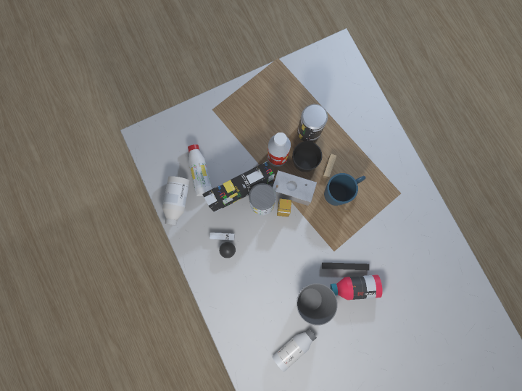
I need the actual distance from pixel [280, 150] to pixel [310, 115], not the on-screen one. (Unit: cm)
12
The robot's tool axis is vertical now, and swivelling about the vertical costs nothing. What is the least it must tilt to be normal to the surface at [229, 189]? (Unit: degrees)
0
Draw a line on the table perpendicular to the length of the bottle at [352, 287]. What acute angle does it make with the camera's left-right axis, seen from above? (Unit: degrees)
86
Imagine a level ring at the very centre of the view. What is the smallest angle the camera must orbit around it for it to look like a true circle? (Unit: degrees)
9
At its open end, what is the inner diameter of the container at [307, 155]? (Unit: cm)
7
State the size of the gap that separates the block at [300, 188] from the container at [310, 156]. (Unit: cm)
3
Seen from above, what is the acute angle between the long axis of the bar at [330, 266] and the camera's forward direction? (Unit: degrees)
88
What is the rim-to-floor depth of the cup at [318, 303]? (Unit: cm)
11
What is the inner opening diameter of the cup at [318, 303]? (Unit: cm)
9
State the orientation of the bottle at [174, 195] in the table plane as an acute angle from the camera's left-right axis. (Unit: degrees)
82
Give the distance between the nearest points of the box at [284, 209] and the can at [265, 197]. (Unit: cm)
1
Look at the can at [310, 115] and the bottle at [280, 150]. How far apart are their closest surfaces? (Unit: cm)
5
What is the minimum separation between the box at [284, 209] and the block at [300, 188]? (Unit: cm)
1
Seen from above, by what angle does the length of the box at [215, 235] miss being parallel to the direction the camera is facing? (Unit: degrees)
87
